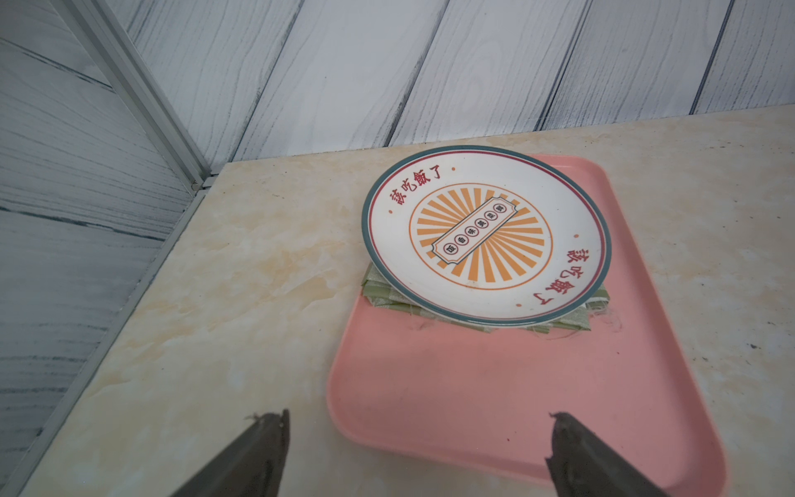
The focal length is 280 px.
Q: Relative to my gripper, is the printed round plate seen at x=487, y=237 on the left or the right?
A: right
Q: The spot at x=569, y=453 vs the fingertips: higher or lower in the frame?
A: lower
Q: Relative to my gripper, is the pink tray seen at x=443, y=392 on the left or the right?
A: right
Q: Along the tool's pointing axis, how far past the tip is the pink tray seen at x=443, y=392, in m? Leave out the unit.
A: 0.060
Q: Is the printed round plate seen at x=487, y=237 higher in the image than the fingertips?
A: yes
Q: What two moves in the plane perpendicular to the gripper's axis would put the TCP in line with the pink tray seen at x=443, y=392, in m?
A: right by 0.023 / down by 0.061
